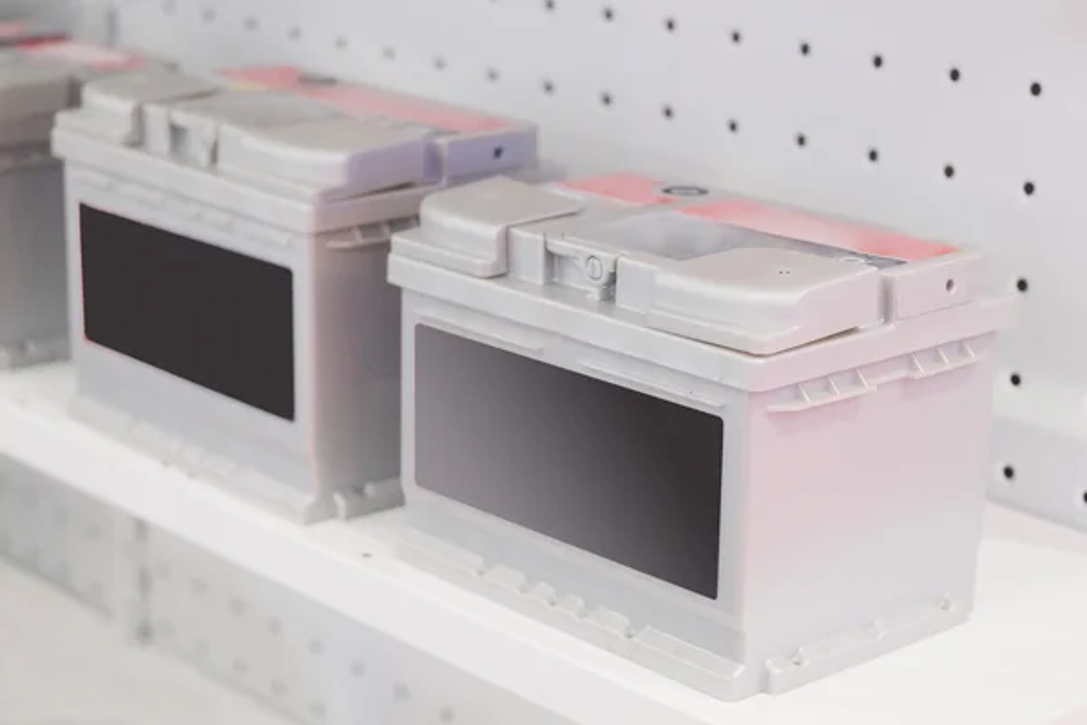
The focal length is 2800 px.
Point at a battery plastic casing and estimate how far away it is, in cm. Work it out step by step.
Location: (732, 354)
Edge pixels: (406, 332), (982, 506)
Apparent span = sqrt((982 - 406)^2 + (506 - 332)^2) = 602 px
Actual span: about 31.5 cm
Distance from the camera = focal length * actual span / apparent span = 2800 * 31.5 / 602 = 146.5 cm
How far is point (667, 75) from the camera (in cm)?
179.9
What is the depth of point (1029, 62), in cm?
159.5
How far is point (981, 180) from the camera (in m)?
1.637
